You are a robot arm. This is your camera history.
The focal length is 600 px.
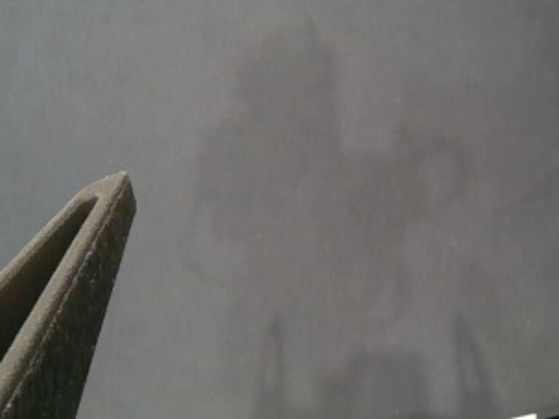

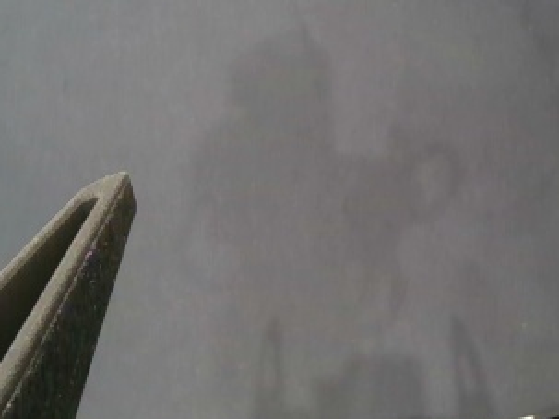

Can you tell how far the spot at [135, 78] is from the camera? 15.1 inches
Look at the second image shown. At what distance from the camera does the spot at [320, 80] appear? 14.5 inches
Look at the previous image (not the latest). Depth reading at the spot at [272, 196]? 14.1 inches
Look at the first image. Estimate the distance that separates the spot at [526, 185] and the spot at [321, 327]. 5.6 inches
